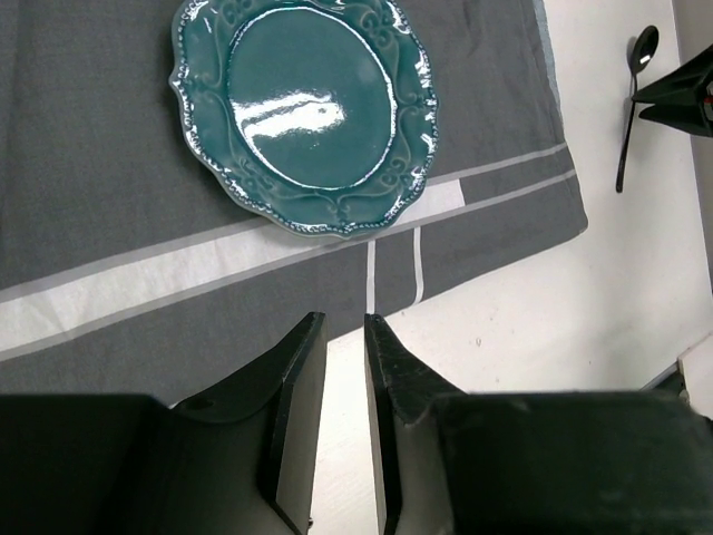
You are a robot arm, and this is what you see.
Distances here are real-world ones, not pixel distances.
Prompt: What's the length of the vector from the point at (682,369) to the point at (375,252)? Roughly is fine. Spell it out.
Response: fifty-two centimetres

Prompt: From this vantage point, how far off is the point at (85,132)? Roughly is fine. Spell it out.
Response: twenty-five centimetres

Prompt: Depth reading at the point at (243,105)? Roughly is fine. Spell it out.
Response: twenty-nine centimetres

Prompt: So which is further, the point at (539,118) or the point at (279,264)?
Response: the point at (539,118)

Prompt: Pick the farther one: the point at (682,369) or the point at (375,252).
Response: the point at (682,369)

